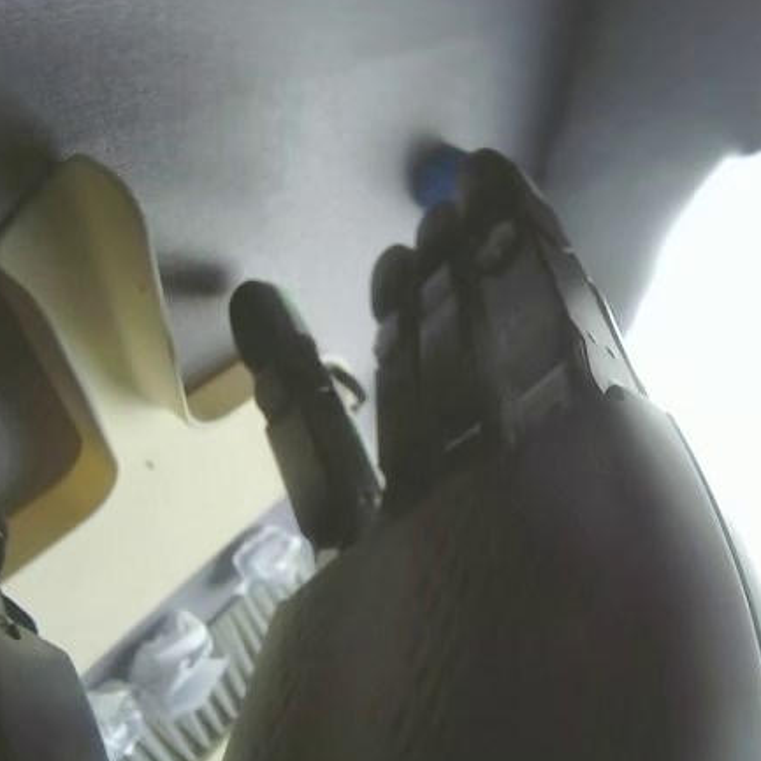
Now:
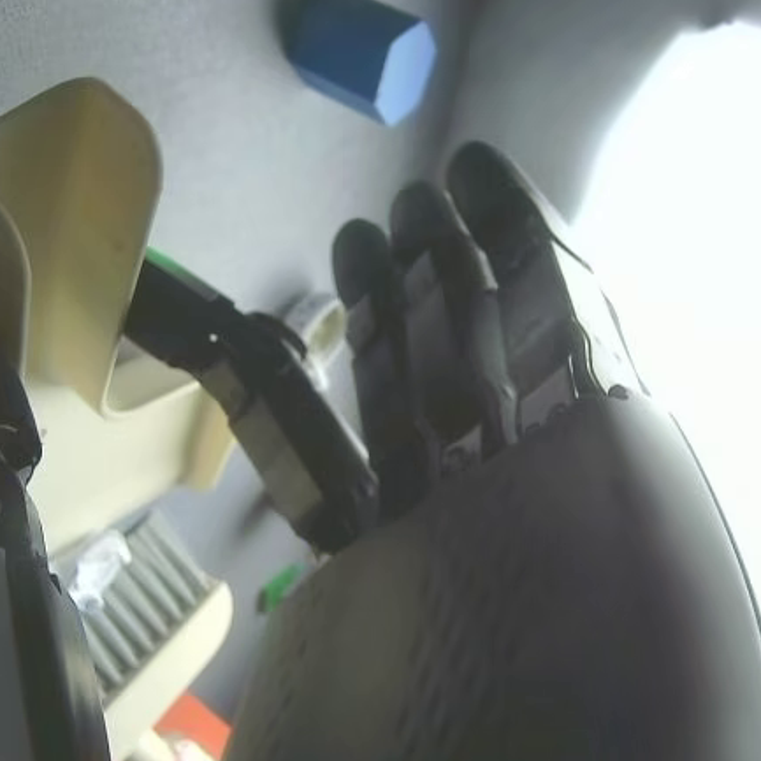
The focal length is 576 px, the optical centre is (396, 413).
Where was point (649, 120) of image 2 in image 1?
[701, 222]
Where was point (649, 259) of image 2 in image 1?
[706, 333]
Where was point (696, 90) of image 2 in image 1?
[741, 200]
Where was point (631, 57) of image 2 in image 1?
[685, 173]
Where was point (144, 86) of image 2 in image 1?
[323, 235]
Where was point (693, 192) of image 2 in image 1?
[742, 280]
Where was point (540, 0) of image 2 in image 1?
[606, 128]
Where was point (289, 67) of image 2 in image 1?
[413, 205]
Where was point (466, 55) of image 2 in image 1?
[543, 168]
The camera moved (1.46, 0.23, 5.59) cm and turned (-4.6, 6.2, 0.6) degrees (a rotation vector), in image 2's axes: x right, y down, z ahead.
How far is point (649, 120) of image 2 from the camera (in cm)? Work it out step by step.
Same point in image 1: (701, 222)
Lens distortion: small
With the camera's turn undone = (701, 222) rotated by (4.6, -6.2, -0.6) degrees = (631, 177)
Disparity in y = 177 − 120 = 57 px
Pixels from centre = 177 − 413 = -236 px
Depth = (focal length × move down − pixels from centre × move ahead) ÷ disparity = (576 × 0.23 − (-236) × 5.59) ÷ 57 = (132.48 − (-1319.24)) ÷ 57 = 1451.72 ÷ 57 = 25.5 cm
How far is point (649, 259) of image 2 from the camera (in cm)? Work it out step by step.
Same point in image 1: (706, 333)
Lens distortion: small
With the camera's turn undone = (706, 333) rotated by (4.6, -6.2, -0.6) degrees = (632, 288)
Disparity in y = 288 − 259 = 29 px
Pixels from centre = 288 − 413 = -125 px
Depth = (focal length × move down − pixels from centre × move ahead) ÷ disparity = (576 × 0.23 − (-125) × 5.59) ÷ 29 = (132.48 − (-698.75)) ÷ 29 = 831.23 ÷ 29 = 28.7 cm
